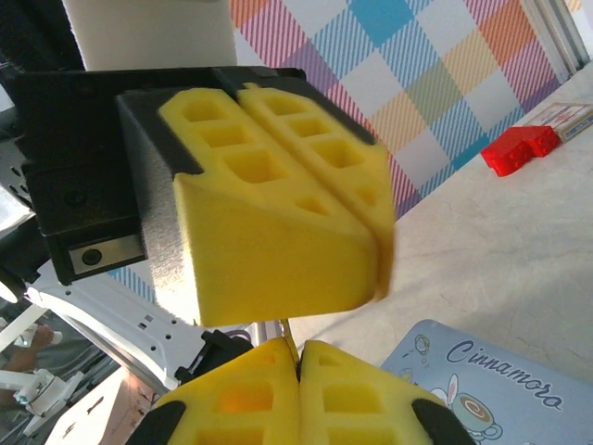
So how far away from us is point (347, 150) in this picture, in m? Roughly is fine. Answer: 0.08 metres
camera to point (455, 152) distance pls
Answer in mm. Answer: 719 millimetres
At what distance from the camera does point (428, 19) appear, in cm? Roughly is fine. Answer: 65 centimetres
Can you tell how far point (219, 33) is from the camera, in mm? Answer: 117 millimetres
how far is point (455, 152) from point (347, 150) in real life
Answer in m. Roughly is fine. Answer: 0.72 metres
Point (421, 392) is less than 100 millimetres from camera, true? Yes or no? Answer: yes
